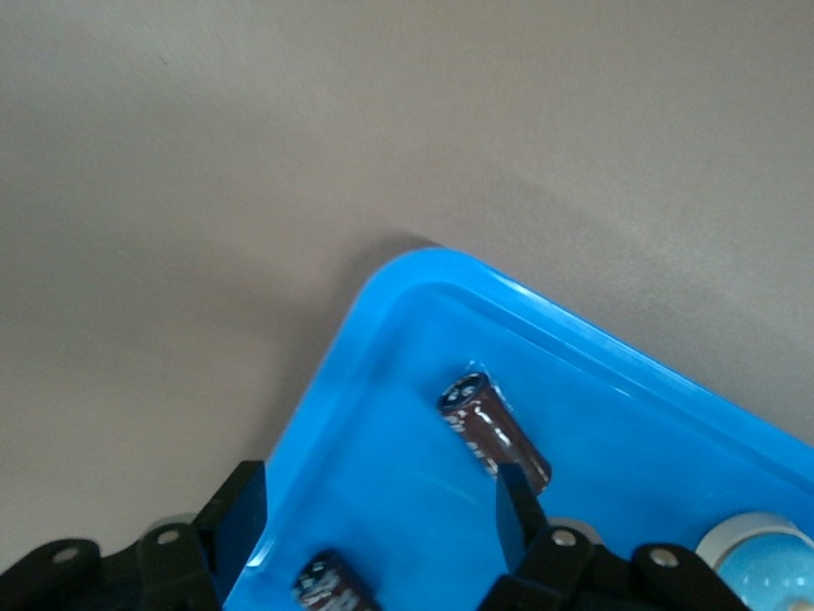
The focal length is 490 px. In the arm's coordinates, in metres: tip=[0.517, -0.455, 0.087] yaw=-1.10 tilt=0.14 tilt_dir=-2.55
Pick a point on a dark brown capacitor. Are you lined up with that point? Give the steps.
Dark brown capacitor: at (326, 586)
Where the gripper would land: (387, 395)
Offset right in the picture ≈ -0.036 m
Offset up in the picture ≈ -0.102 m
Picture right, in the arm's axes = (cos(yaw), sin(yaw)) = (cos(-1.10), sin(-1.10)) = (0.454, -0.891)
Picture up, in the arm's axes = (-sin(yaw), cos(yaw)) = (0.891, 0.454)
Move = offset right × picture right + offset up × picture up = -0.036 × (0.454, -0.891) + (-0.102) × (0.891, 0.454) = (-0.107, -0.014) m
New position = tip + move = (0.517, -0.455) + (-0.107, -0.014) = (0.410, -0.469) m
Length of the move = √((-0.107)² + (-0.014)²) = 0.108 m
Lined up (within 0.02 m)? 0.108 ≥ 0.02, so no
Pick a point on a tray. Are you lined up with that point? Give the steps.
Tray: at (656, 458)
Where the gripper would land: (387, 395)
Offset right in the picture ≈ 0.141 m
Offset up in the picture ≈ -0.040 m
Picture right, in the arm's axes = (cos(yaw), sin(yaw)) = (cos(-1.10), sin(-1.10)) = (0.454, -0.891)
Picture up, in the arm's axes = (-sin(yaw), cos(yaw)) = (0.891, 0.454)
Move = offset right × picture right + offset up × picture up = 0.141 × (0.454, -0.891) + (-0.040) × (0.891, 0.454) = (0.028, -0.144) m
New position = tip + move = (0.517, -0.455) + (0.028, -0.144) = (0.545, -0.599) m
Length of the move = √(0.028² + (-0.144)²) = 0.147 m
Lined up (within 0.02 m)? 0.147 ≥ 0.02, so no
